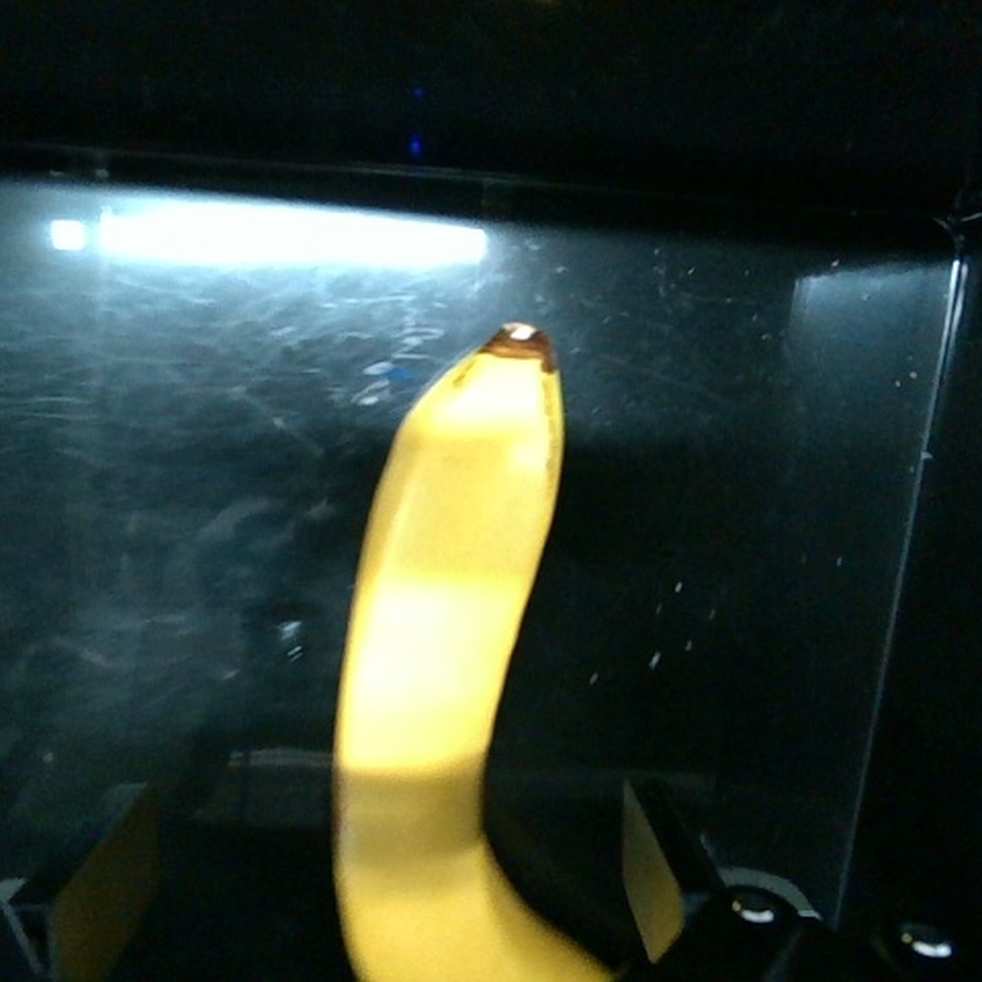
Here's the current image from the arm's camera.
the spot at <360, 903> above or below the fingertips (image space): below
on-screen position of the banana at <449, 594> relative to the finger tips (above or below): above
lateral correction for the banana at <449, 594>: right
